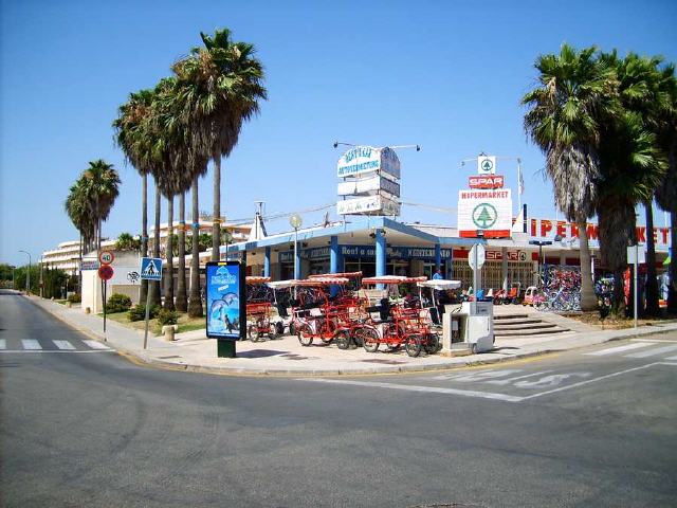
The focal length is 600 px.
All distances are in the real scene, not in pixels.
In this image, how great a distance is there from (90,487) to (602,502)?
4754 mm

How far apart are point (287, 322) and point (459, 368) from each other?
38.0ft

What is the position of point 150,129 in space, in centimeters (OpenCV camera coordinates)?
(-1054, -698, 3359)

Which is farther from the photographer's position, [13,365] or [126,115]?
[126,115]

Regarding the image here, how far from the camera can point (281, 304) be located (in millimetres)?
23312

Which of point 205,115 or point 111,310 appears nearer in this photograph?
point 205,115

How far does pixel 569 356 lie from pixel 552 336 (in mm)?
5766

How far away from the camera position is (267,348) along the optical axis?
1944 centimetres

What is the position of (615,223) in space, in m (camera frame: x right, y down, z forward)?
(12.09, -1.32, 26.14)

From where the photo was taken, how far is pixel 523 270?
4431 cm

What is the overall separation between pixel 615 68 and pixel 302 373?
20.8m

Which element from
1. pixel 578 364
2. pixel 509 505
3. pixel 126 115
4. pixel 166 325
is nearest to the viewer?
pixel 509 505

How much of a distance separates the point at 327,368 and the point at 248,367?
2.04 metres

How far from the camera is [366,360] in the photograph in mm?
16125

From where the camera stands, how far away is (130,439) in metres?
7.60

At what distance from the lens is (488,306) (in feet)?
59.6

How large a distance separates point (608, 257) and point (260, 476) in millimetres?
24006

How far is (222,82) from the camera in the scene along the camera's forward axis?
90.7 ft

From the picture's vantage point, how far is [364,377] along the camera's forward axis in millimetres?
13758

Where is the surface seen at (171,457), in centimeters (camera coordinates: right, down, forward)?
(-188, 230, 675)

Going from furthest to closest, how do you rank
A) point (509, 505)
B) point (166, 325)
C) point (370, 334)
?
point (166, 325), point (370, 334), point (509, 505)

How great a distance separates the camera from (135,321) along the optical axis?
3281cm

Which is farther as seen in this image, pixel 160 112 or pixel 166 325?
pixel 160 112
